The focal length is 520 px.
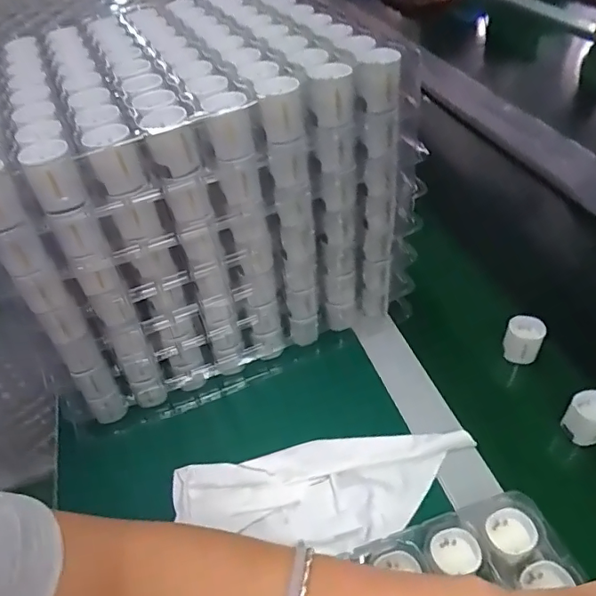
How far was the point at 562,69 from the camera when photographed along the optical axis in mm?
1214

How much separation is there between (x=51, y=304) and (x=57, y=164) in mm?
109

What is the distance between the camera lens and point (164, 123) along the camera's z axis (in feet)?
1.084

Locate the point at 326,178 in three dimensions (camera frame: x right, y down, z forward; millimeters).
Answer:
(21, -93, 408)

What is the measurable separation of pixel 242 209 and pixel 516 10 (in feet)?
4.149

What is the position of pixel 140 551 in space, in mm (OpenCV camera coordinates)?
(-93, 149, 301)

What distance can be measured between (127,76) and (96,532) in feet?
1.071

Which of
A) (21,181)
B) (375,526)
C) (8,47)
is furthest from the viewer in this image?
(8,47)

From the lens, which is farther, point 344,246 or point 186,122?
point 344,246

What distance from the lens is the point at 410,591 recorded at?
273 millimetres

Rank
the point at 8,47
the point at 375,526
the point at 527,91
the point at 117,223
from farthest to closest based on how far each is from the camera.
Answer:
the point at 527,91 > the point at 8,47 > the point at 375,526 > the point at 117,223

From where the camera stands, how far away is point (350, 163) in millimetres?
402

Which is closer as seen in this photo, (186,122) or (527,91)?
(186,122)

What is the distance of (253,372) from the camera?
494 mm

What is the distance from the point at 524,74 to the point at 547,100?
3.27 inches

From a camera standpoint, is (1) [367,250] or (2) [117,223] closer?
(2) [117,223]

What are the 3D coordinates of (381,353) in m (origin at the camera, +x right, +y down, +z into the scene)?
(0.085, 0.058, 0.544)

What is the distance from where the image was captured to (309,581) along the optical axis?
0.279m

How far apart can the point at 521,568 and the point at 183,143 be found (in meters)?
0.348

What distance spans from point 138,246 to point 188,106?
10.1 centimetres

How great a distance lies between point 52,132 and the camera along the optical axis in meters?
0.337

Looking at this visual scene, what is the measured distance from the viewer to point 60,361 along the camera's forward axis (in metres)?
0.403

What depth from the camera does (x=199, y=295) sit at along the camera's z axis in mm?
421
